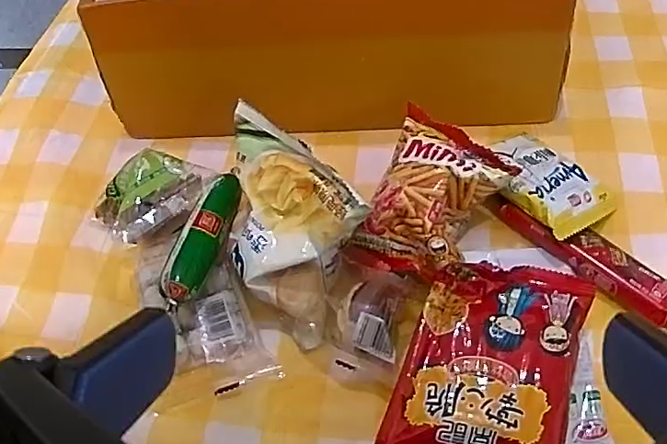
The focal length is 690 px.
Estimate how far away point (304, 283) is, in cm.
34.4
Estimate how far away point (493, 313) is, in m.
0.32
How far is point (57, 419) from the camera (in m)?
0.07
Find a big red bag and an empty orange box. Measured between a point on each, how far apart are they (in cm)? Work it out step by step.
Big red bag: pixel (486, 372), depth ≈ 30.1 cm
Empty orange box: pixel (329, 51), depth ≈ 40.2 cm
Offset across the image ≈ 17.9 cm
Depth offset = 40.2 − 30.1 = 10.1 cm
Distance = √(offset across the image² + depth offset²) = √(17.9² + 10.1²) = 20.6 cm
